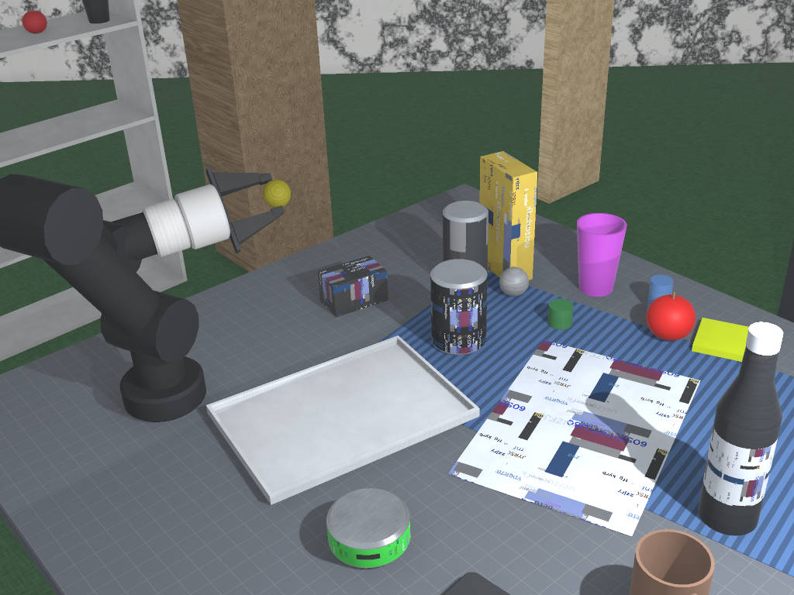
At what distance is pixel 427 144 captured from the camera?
12.380 feet

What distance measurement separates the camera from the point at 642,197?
10.766 ft

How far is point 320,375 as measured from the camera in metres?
1.20

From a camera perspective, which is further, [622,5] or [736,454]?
[622,5]

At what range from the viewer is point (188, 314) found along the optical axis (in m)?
1.11

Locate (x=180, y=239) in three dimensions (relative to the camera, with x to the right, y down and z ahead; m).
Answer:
(-0.289, -0.077, 1.238)

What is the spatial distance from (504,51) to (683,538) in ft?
12.92

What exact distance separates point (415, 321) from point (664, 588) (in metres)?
0.59

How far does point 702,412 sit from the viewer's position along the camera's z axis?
3.664 ft

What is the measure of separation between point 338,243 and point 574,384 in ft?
1.68

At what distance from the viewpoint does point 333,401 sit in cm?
115.5

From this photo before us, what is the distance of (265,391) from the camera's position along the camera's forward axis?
1.18m

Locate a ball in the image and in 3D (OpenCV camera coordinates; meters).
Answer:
(276, 193), at (-0.167, -0.144, 1.283)

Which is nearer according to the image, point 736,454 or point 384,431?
point 736,454

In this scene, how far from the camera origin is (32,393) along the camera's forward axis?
3.928 ft

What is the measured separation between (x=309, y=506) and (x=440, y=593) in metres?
0.18

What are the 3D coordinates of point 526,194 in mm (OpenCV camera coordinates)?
(184, -146, 1317)

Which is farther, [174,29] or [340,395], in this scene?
[174,29]
